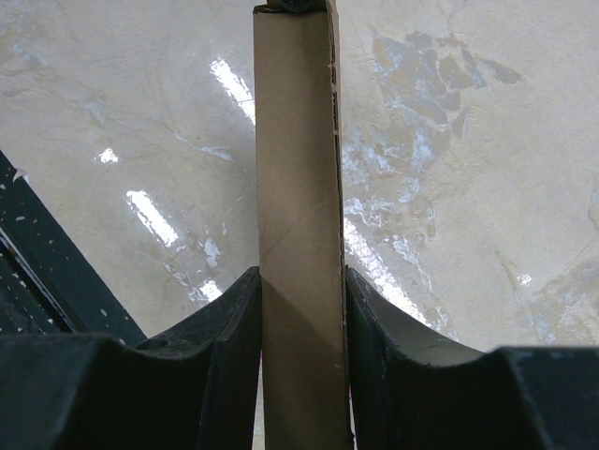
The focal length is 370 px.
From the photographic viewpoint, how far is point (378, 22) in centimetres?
27.6

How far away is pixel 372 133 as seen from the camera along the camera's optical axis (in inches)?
10.70

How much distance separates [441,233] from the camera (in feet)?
0.89

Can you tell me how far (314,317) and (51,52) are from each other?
10.98 inches

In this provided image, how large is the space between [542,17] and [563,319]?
0.764ft

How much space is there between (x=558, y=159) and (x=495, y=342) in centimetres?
14.7

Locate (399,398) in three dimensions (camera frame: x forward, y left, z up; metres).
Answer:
(0.060, -0.015, -0.028)

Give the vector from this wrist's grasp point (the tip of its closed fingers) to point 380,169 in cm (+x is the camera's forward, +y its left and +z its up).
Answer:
(12.1, -5.5, 6.3)

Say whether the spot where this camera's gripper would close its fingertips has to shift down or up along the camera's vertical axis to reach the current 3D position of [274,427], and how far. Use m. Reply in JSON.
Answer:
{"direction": "down", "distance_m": 0.052}

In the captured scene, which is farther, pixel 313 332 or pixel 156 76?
pixel 156 76

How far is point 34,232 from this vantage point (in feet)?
0.84

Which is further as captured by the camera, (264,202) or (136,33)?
(136,33)

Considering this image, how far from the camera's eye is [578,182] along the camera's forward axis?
279 mm

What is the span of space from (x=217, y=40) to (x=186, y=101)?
5.1 centimetres

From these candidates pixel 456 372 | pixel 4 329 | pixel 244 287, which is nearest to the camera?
pixel 456 372

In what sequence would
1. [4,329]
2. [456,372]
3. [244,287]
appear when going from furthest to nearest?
[4,329]
[244,287]
[456,372]

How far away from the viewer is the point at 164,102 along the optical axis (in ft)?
0.87

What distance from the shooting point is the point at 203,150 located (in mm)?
265

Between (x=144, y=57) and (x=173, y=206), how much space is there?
0.366ft

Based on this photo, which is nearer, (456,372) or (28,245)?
(456,372)

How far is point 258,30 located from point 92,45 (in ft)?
0.66

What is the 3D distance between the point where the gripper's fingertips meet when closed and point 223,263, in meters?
0.13

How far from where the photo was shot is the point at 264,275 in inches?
5.29

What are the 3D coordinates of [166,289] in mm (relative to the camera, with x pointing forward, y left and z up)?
(259, 99, -41)

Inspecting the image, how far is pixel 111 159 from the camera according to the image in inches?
10.27

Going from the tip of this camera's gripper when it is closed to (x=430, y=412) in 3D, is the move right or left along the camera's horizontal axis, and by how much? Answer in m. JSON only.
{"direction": "right", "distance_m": 0.019}

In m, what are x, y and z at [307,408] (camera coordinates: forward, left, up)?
(0.129, 0.000, -0.063)
